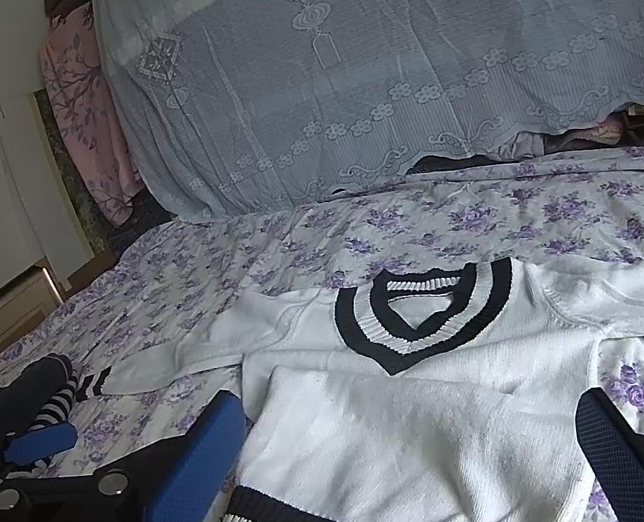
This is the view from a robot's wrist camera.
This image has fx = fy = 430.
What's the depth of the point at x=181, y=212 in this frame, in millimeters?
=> 1326
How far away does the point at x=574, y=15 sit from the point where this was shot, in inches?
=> 23.1
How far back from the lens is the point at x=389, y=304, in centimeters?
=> 50.9
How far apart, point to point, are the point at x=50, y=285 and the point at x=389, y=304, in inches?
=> 63.3
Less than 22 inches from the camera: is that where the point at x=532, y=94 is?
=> No
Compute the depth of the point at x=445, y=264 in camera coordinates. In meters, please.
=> 0.568
